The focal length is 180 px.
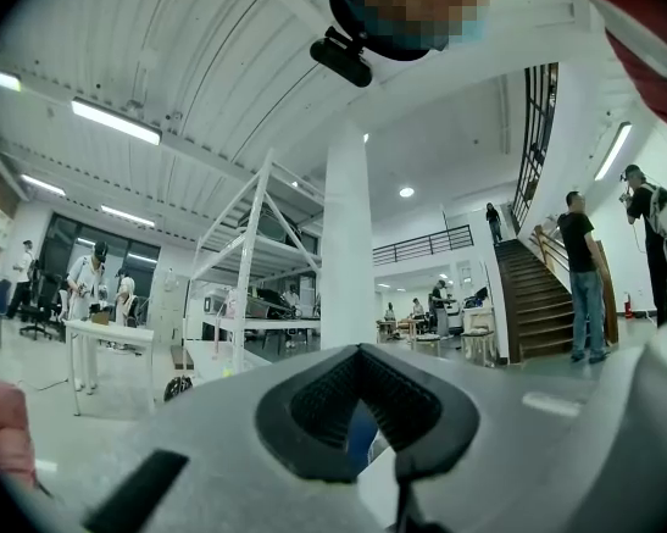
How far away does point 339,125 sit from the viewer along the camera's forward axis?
1302 mm

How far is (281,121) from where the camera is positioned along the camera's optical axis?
5.569 feet

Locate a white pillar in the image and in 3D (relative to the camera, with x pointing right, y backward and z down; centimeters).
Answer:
(351, 240), at (10.3, -103.2, -14.6)

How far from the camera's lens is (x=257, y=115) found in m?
1.602

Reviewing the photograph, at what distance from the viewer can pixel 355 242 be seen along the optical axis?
1045mm

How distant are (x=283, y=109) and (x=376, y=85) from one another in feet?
3.228

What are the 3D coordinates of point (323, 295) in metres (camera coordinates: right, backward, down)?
(-0.055, -1.028, 0.164)

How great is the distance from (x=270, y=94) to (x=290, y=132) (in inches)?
20.51

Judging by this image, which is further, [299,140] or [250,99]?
[299,140]

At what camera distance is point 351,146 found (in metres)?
1.191

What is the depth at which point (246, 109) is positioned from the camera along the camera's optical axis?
59.64 inches

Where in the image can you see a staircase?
(540, 303)

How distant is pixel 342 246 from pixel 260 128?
1.925m

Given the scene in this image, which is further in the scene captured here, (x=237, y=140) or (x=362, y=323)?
(x=237, y=140)

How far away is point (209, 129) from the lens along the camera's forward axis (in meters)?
1.723

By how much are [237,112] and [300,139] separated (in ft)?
2.614

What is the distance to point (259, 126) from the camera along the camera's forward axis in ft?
5.768

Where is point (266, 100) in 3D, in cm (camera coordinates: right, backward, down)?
(-72.2, -142.9, -165.9)

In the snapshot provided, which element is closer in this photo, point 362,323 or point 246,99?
point 362,323
